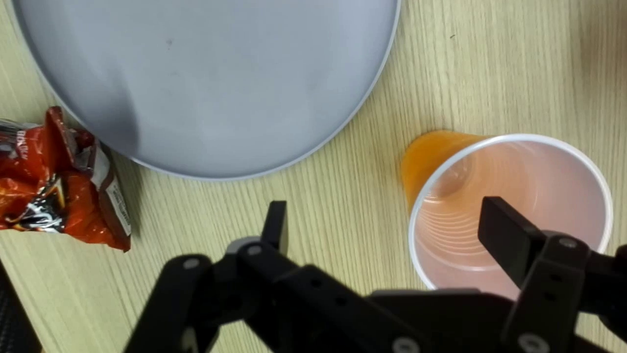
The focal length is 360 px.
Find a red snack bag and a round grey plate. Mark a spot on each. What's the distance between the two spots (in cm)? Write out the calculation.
Red snack bag: pixel (79, 191), depth ≈ 24.1 cm
Round grey plate: pixel (220, 88), depth ≈ 26.9 cm
Gap across the image ≈ 11.6 cm
Depth gap = 26.9 - 24.1 = 2.8 cm
Distance = √(gap across the image² + depth gap²) = √(11.6² + 2.8²) = 11.9 cm
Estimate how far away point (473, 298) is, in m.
0.095
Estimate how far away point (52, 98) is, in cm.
28.3
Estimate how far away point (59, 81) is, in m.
0.267
